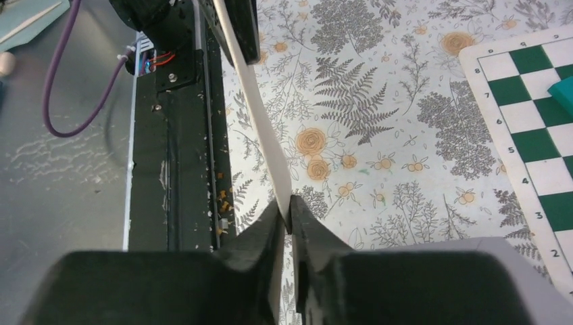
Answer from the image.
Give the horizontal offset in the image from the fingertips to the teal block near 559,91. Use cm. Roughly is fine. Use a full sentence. The side offset from the fingertips to the teal block near 559,91 works out to 30 centimetres right.
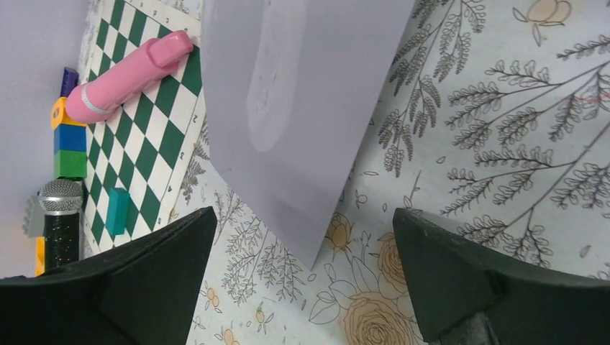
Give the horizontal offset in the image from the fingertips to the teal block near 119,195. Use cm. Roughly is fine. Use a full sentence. The side offset from the fingertips to the teal block near 119,195 works out to 21 centimetres left.
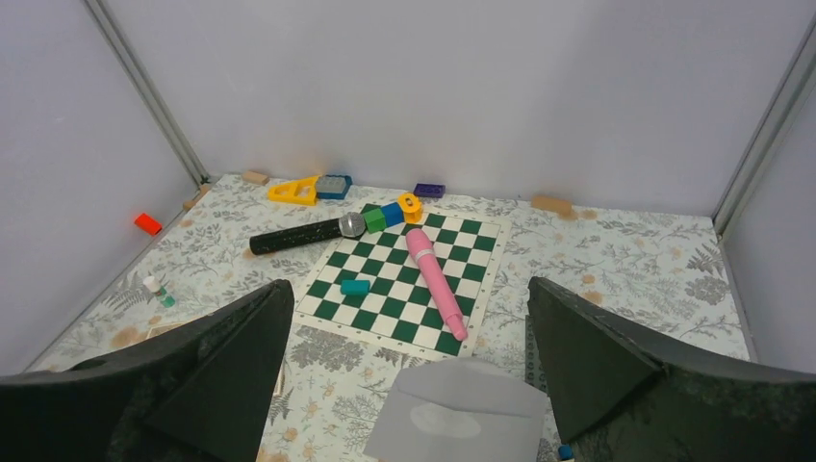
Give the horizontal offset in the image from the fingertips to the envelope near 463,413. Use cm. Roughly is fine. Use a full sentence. The side offset from the fingertips to the envelope near 463,413 works out to 7 centimetres right.
